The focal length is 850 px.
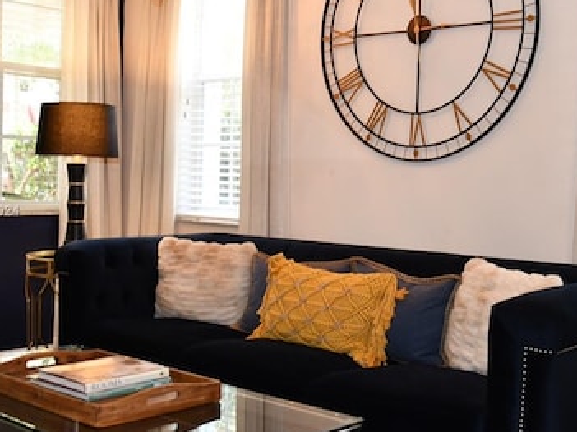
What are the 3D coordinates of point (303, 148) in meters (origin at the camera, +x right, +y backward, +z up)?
(0.08, -4.60, 0.36)

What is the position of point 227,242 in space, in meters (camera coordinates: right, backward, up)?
(-0.32, -4.49, -0.14)

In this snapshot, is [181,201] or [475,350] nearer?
[475,350]

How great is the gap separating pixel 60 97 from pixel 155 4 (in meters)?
0.84

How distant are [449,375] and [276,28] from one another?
2394 millimetres

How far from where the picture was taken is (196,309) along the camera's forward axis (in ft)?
13.2

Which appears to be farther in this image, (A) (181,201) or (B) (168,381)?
(A) (181,201)

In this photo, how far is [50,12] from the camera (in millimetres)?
5361

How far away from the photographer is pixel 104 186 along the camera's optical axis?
5.55 meters

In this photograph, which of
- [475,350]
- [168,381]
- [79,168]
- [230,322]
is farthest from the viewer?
[79,168]

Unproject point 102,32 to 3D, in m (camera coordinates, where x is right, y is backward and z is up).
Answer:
(-1.19, -5.52, 1.18)

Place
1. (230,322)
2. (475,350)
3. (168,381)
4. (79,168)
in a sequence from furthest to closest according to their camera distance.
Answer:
1. (79,168)
2. (230,322)
3. (475,350)
4. (168,381)

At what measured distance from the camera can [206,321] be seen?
3996 mm

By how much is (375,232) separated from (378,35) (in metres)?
0.98

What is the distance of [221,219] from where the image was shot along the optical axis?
5128 millimetres

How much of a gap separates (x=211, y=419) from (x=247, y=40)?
2888 mm

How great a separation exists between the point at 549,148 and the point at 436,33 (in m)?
0.80

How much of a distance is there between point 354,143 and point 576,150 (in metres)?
1.21

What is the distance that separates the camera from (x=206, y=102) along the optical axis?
17.3ft

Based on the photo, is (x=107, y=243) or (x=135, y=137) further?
(x=135, y=137)

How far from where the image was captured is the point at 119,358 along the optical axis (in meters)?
2.75

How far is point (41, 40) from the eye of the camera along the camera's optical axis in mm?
5349

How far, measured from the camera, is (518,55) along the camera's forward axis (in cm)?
367
